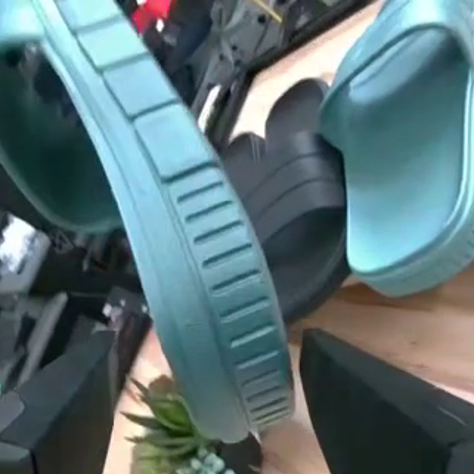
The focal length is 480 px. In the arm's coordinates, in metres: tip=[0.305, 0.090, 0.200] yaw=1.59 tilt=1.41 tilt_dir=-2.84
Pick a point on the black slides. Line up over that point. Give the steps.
Black slides: at (279, 207)
Going straight down, the gripper lands at: (216, 348)
Offset right in the picture ≈ -0.053 m (as if seen from straight overhead; perspective puts the point's pixel right of the landing spot)
Offset up in the picture ≈ 0.224 m
Picture right, in the arm's axes = (cos(yaw), sin(yaw)) = (cos(1.59), sin(1.59)) = (-0.019, 1.000)
Picture up, in the arm's axes = (-sin(yaw), cos(yaw)) = (-1.000, -0.019)
Move = offset right × picture right + offset up × picture up = -0.053 × (-0.019, 1.000) + 0.224 × (-1.000, -0.019) = (-0.223, -0.057) m
Target = tip + move = (0.305, 0.090) + (-0.223, -0.057) = (0.082, 0.033) m
Distance to move = √((-0.223)² + (-0.057)²) = 0.230 m
Lined up to begin with (within 0.02 m)? 0.230 ≥ 0.02, so no
